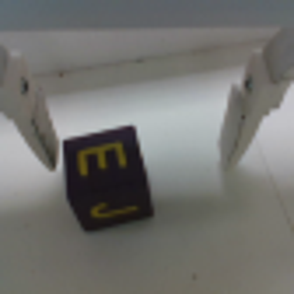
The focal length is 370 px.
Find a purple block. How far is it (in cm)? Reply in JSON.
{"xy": [110, 180], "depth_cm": 15.0}
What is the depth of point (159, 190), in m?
0.183
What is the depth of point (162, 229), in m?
0.172
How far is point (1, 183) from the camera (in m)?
0.193
